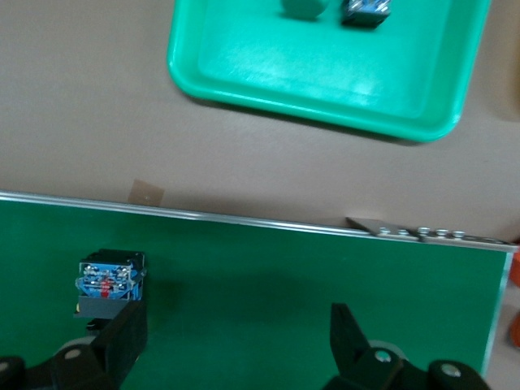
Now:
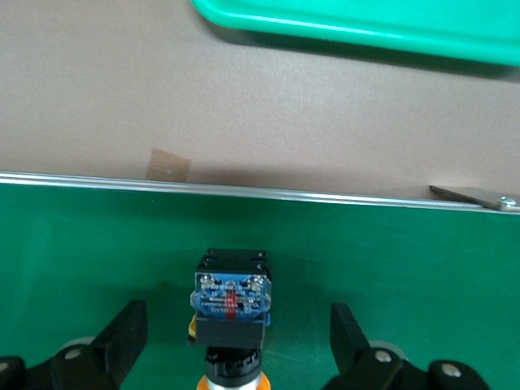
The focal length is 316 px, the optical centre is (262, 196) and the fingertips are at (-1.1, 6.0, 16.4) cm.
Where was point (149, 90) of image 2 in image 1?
[135, 135]
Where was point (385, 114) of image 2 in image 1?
[313, 162]
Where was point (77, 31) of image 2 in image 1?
[83, 88]
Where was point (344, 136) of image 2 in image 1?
[282, 177]
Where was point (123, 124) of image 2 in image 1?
[112, 159]
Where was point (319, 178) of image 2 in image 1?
[263, 207]
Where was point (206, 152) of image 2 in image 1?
[177, 184]
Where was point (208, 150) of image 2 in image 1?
[178, 183]
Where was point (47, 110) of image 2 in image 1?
[51, 145]
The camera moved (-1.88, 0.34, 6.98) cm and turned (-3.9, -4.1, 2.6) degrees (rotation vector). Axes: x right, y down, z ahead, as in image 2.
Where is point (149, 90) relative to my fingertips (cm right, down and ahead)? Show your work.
Match in image 1: (135, 135)
Lens distortion: small
With the camera's turn undone = (135, 135) rotated by (3.9, 4.1, -2.6) degrees = (156, 120)
Disparity in y = 120 − 90 = 30 px
Pixels from centre = 120 − 196 = -76 px
Depth = (focal length × move down − pixels from centre × move ahead) ÷ disparity = (316 × 0.34 − (-76) × 6.98) ÷ 30 = (107.44 − (-530.48)) ÷ 30 = 637.92 ÷ 30 = 21.3 cm
Right of the camera = (x − centre x) × depth ÷ focal length = (149 − 262) × 21.3 ÷ 316 = -7.6 cm
Down from the camera = (y − centre y) × depth ÷ focal length = (90 − 196) × 21.3 ÷ 316 = -7.1 cm
Offset = (right, down, depth) − fingertips = (-7.6, -7.1, 21.3) − (-1.1, 6.0, 16.4) = (-6.5, -13.1, 4.9) cm
Would the fingertips close on that exact spot? no
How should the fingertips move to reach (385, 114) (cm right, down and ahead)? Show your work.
Match in image 1: (313, 162)
Lens distortion: small
With the camera's turn undone = (313, 162) rotated by (3.9, 4.1, -2.6) degrees = (335, 137)
Disparity in x = 335 − 385 = -50 px
Pixels from centre = 335 − 262 = 73 px
Depth = (focal length × move right − pixels from centre × move ahead) ÷ disparity = (316 × (-1.88) − 73 × 6.98) ÷ (-50) = (-594.08 − 509.54) ÷ (-50) = -1103.62 ÷ (-50) = 22.1 cm
Right of the camera ≈ 8.7 cm
Down from the camera ≈ -5.8 cm
Offset = (right, down, depth) − fingertips = (8.7, -5.8, 22.1) − (-1.1, 6.0, 16.4) = (9.8, -11.8, 5.7) cm
Would the fingertips close on that exact spot? no
